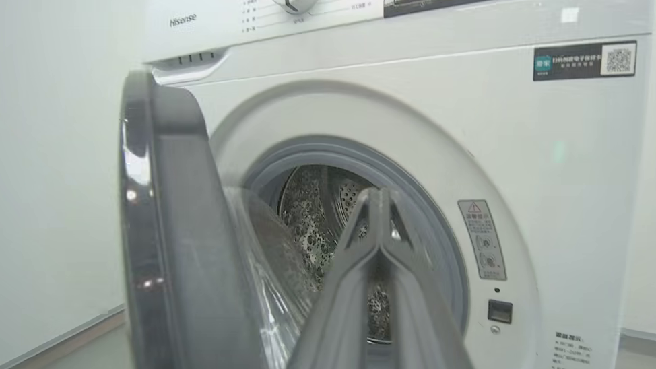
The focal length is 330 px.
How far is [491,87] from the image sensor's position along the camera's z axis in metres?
0.236

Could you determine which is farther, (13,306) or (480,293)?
(13,306)

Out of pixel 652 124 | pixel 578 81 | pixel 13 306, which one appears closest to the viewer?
pixel 578 81

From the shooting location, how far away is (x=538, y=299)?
0.246 metres

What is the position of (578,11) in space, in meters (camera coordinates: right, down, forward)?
(0.161, -0.112, 0.197)

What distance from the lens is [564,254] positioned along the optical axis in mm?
229

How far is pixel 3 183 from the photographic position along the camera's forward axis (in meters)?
0.847

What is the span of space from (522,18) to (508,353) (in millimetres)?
278

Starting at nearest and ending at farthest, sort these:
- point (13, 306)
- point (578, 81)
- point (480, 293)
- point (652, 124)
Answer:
point (578, 81), point (480, 293), point (652, 124), point (13, 306)

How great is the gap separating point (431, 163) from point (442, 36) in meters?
0.100

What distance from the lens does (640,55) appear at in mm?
182

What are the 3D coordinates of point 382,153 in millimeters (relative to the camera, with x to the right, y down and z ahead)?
(49, -29, 303)

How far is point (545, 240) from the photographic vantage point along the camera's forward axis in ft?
0.772

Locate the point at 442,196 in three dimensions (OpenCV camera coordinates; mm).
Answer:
(101, 11, 285)

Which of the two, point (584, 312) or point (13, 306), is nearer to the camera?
point (584, 312)

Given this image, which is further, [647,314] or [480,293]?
[647,314]

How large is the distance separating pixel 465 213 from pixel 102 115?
1067 mm

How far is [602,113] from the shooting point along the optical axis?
20.0 centimetres

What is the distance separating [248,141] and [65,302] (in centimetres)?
94.0

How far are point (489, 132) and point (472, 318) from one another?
175mm

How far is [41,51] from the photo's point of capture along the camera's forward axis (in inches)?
33.97

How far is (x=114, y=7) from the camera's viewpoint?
3.222ft

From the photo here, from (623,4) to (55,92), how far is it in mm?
1133
